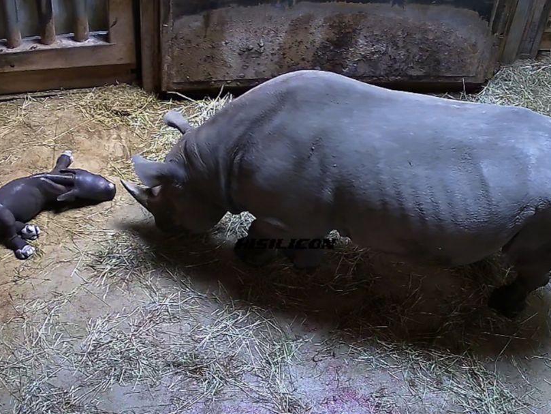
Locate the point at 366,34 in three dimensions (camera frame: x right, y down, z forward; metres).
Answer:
(0.56, -1.06, 4.39)

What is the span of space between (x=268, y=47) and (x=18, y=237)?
1.89m

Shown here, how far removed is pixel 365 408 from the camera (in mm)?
2867

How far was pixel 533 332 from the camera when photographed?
3245 mm

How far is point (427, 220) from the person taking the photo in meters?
2.73

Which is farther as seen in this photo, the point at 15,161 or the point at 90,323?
the point at 15,161

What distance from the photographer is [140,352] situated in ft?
9.70

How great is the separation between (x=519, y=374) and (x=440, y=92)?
2314mm

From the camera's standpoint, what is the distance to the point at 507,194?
2.66 m

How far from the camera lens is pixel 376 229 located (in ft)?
9.30

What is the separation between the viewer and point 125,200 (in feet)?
12.1

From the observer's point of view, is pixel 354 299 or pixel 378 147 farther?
pixel 354 299

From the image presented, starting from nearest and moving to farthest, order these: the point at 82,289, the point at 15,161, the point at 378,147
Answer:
1. the point at 378,147
2. the point at 82,289
3. the point at 15,161

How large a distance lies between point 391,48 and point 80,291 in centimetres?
248

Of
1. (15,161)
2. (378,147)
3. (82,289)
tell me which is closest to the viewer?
(378,147)

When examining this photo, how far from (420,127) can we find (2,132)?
8.16ft

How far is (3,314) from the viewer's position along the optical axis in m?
3.05

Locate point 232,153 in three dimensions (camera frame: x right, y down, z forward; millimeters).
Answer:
(-179, -222, 2957)

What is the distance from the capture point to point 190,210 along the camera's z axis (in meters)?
3.24

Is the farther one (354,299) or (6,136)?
(6,136)

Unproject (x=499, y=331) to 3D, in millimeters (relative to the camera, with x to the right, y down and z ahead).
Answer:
(1014, 561, 3222)

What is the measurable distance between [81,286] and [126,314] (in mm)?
272

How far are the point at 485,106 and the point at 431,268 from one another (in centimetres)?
95
